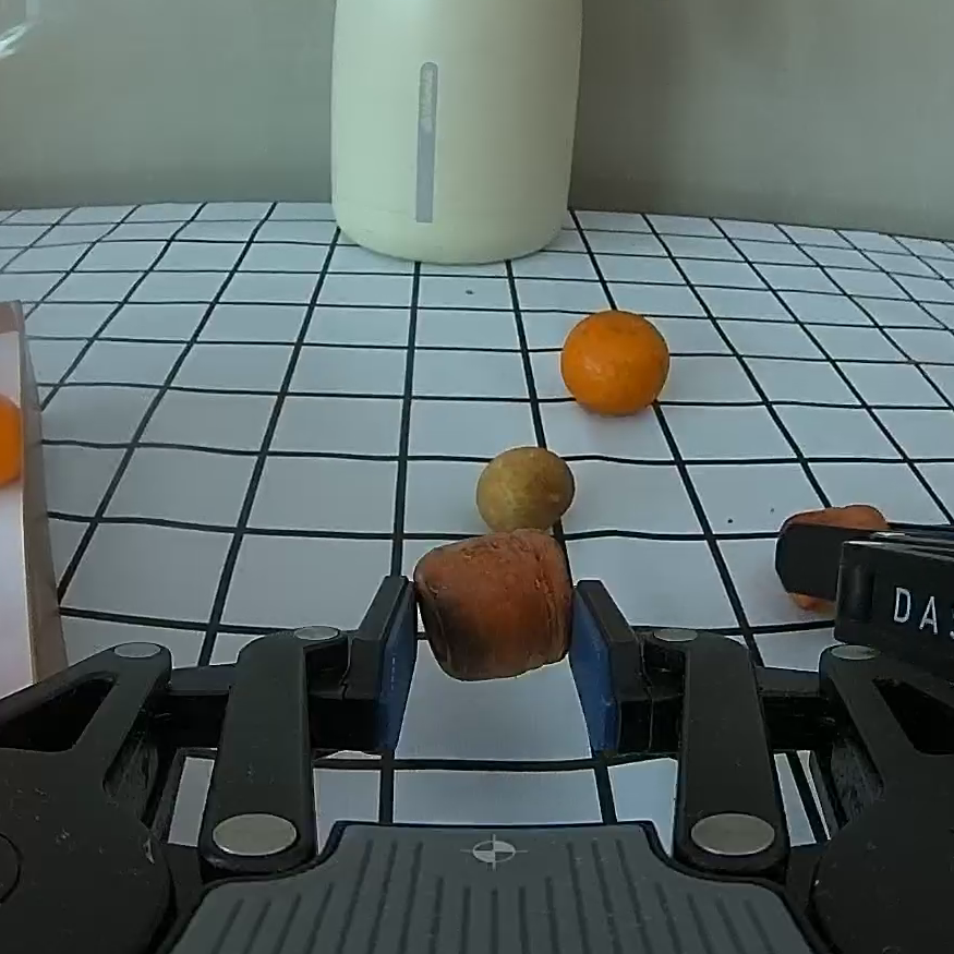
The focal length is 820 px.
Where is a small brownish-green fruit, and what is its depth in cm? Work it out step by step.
Location: (523, 487)
Opposite edges: (475, 491), (575, 486)
Size in pixels = √((575 - 475)² + (491 - 486)²) = 100 px
Physical size ≈ 2.8 cm
Distance = focal length × physical size / size in pixels = 820 × 2.8 / 100 = 23.0 cm
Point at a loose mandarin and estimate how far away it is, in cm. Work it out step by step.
Location: (613, 362)
Opposite edges: (559, 363), (669, 363)
Size in pixels = 669 - 559 = 110 px
Physical size ≈ 4.0 cm
Distance = focal length × physical size / size in pixels = 820 × 4.0 / 110 = 29.8 cm
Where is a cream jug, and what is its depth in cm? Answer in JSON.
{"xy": [458, 11], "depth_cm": 35.0}
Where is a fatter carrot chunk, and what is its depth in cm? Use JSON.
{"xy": [493, 607], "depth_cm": 13.8}
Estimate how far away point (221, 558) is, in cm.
21.8
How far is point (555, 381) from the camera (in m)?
0.318
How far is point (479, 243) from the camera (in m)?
0.407
